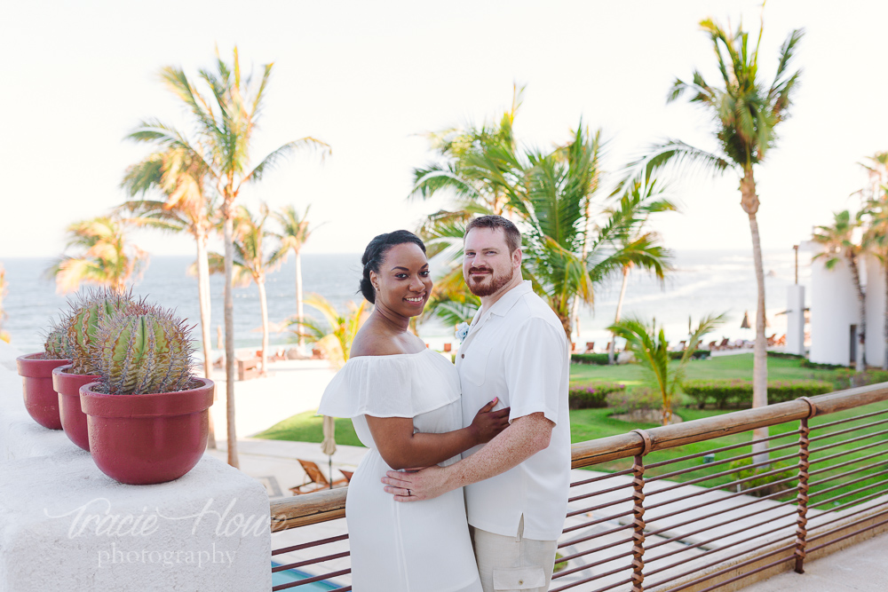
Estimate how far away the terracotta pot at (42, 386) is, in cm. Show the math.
Endpoints: (43, 352), (43, 426)
Physical size ≈ 21.5 cm
Size in the image = 426 - 352 = 74 px
Focal length ≈ 600 px
Depth = focal length × physical size / size in the image = 600 × 21.5 / 74 = 174.3 cm
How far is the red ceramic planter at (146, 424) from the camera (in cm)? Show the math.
Endpoints: (79, 396), (213, 396)
Physical size ≈ 27.5 cm
Size in the image = 213 - 79 = 134 px
Depth = focal length × physical size / size in the image = 600 × 27.5 / 134 = 123.1 cm
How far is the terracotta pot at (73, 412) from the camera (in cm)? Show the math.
Endpoints: (95, 374), (85, 450)
Physical size ≈ 18.7 cm
Size in the image = √((95 - 85)² + (450 - 374)²) = 77 px
Depth = focal length × physical size / size in the image = 600 × 18.7 / 77 = 145.7 cm
